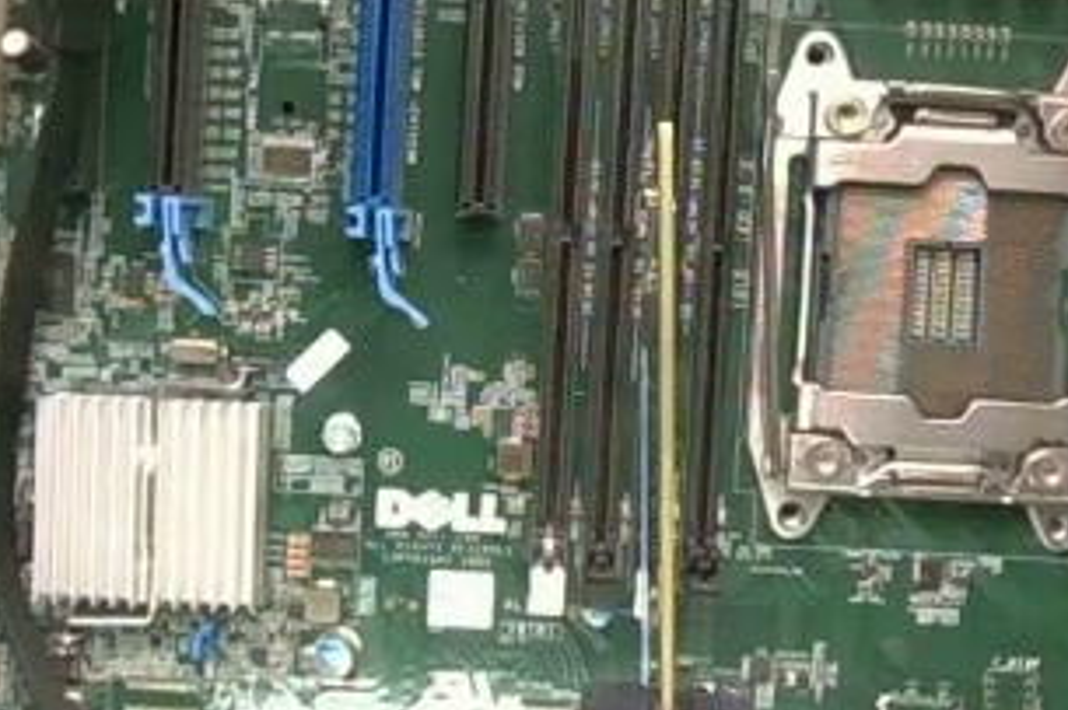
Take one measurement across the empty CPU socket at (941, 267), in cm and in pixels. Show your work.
Real size ≈ 8.4 cm
Opposite edges: (930, 498), (950, 86)
Size in the image = √((950 − 930)² + (498 − 86)²) = 412 px
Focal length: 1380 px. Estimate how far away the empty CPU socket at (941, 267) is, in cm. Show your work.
Depth = focal length × real size / size in the image = 1380 × 8.4 / 412 = 28.1 cm
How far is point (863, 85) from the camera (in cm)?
28.0
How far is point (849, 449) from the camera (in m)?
0.280
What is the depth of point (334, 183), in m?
0.280
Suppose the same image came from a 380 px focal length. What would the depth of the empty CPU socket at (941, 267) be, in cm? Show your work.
Depth = focal length × real size / size in the image = 380 × 8.4 / 412 = 7.7 cm
